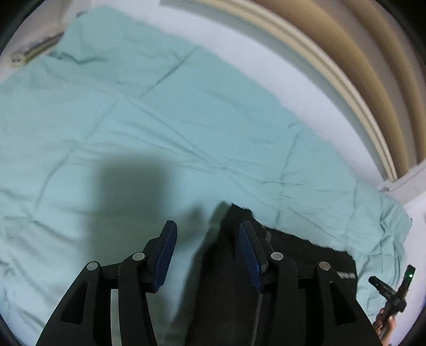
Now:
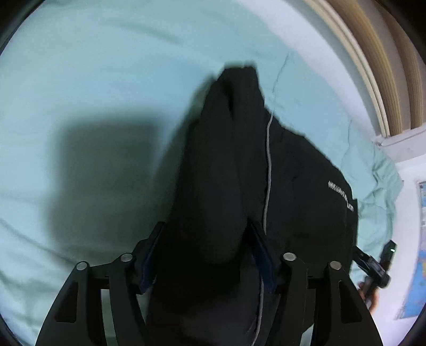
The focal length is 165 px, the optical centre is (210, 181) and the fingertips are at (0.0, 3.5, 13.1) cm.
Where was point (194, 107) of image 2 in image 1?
[212, 230]
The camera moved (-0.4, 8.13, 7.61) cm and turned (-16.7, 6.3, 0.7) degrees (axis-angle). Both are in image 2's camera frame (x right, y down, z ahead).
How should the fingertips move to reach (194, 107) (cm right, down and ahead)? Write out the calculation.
Same point in image 1: (212, 230)
Lens distortion: too large to triangulate
Depth ≈ 20.4 cm
Right of the camera ≈ -2.2 cm
Down from the camera ≈ -9.9 cm
From the fingertips = (right, down, depth) − fingertips = (-2.2, -9.9, 20.4) − (0.0, 3.5, 13.1) = (-2.2, -13.4, 7.3) cm
Between the fingers? no
